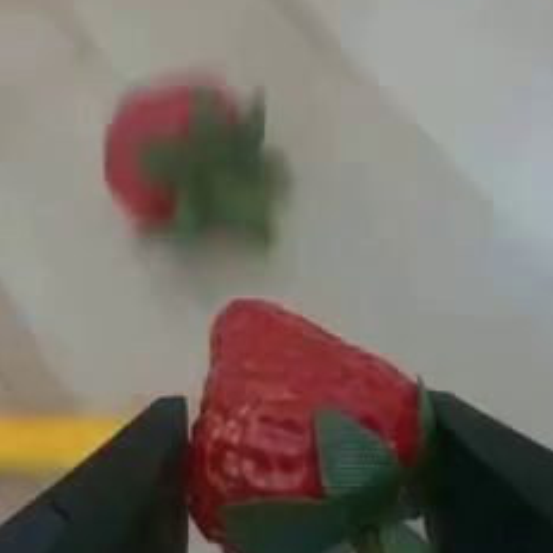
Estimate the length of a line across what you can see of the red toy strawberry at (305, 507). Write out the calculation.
Real size ≈ 2.8 cm
Edge pixels: (191, 507), (418, 507)
Apparent size = 418 − 191 = 227 px
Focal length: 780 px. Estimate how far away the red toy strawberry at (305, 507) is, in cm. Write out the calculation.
Distance from the camera = focal length × real size / apparent size = 780 × 2.8 / 227 = 9.6 cm
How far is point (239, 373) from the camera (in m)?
0.10
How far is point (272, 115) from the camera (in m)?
0.17
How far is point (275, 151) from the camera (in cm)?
17.0
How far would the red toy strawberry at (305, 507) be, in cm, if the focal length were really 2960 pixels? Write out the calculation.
Distance from the camera = focal length × real size / apparent size = 2960 × 2.8 / 227 = 36.5 cm
